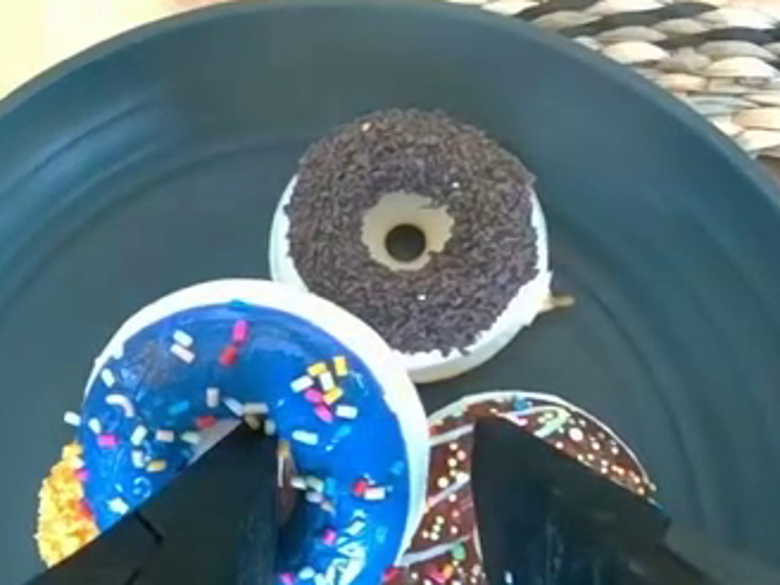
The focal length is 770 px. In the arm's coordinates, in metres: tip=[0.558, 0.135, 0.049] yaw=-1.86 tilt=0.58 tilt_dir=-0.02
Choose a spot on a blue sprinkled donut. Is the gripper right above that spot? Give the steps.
Blue sprinkled donut: at (241, 350)
Where the gripper would land: (384, 462)
Gap right in the image: about -0.016 m
Gap up in the image: about 0.012 m
Image right, in the arm's axes = (cos(yaw), sin(yaw)) = (cos(-1.86), sin(-1.86)) = (-0.285, -0.958)
Image up, in the arm's axes = (-sin(yaw), cos(yaw)) = (0.958, -0.285)
Move = gap right * image right + gap up * image up = -0.016 * (-0.285, -0.958) + 0.012 * (0.958, -0.285) = (0.016, 0.012) m
Goal = tip + move = (0.558, 0.135) + (0.016, 0.012) = (0.574, 0.147) m
Length of the move = sqrt(0.016^2 + 0.012^2) = 0.02000 m
Lined up (within 0.02 m)? 0.02000 >= 0.02, so no
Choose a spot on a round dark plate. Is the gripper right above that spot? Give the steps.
Round dark plate: at (91, 203)
Where the gripper would land: (384, 462)
Gap right in the image: about -0.059 m
Gap up in the image: about 0.050 m
Image right, in the arm's axes = (cos(yaw), sin(yaw)) = (cos(-1.86), sin(-1.86)) = (-0.285, -0.958)
Image up, in the arm's axes = (-sin(yaw), cos(yaw)) = (0.958, -0.285)
Move = gap right * image right + gap up * image up = -0.059 * (-0.285, -0.958) + 0.050 * (0.958, -0.285) = (0.065, 0.042) m
Goal = tip + move = (0.558, 0.135) + (0.065, 0.042) = (0.623, 0.177) m
Length of the move = sqrt(0.065^2 + 0.042^2) = 0.077 m
Lined up (within 0.02 m)? 0.077 >= 0.02, so no
